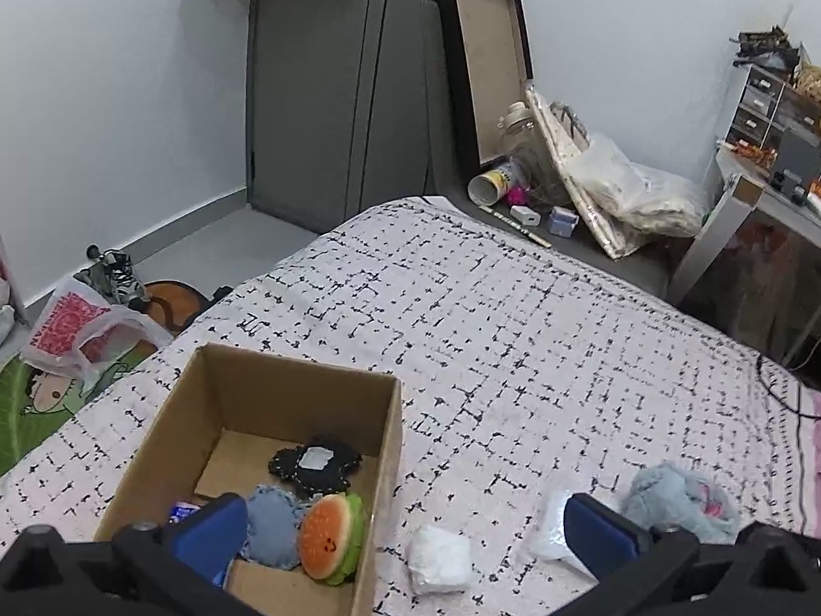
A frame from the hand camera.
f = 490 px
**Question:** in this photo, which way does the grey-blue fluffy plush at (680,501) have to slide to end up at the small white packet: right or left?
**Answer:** left

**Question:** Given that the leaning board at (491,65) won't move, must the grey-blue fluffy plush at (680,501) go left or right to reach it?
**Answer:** left

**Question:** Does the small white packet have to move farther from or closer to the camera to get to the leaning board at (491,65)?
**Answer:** farther

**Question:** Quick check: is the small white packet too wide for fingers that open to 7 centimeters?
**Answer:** no

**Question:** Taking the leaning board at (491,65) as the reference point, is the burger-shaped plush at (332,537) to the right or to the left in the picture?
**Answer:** left

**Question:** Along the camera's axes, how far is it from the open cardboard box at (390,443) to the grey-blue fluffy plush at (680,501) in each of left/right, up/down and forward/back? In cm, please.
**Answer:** 20.7 centimeters to the right, 4.8 centimeters down and 0.3 centimeters back

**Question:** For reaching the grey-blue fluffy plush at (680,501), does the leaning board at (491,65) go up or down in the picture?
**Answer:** down

